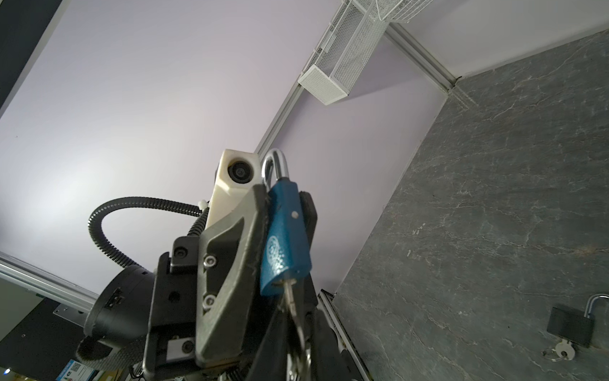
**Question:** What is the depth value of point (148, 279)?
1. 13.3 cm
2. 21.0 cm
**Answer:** 2

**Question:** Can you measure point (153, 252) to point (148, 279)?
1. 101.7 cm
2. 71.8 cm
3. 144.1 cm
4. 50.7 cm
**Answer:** 4

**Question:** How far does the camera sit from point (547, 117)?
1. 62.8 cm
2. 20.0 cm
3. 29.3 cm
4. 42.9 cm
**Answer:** 4

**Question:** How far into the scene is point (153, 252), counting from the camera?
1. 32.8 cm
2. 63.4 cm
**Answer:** 2

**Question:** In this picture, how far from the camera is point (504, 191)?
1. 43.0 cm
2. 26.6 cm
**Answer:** 1

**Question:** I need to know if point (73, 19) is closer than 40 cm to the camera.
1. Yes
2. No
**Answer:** 2

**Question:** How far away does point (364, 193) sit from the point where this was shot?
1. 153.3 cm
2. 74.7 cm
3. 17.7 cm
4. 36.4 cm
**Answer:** 2

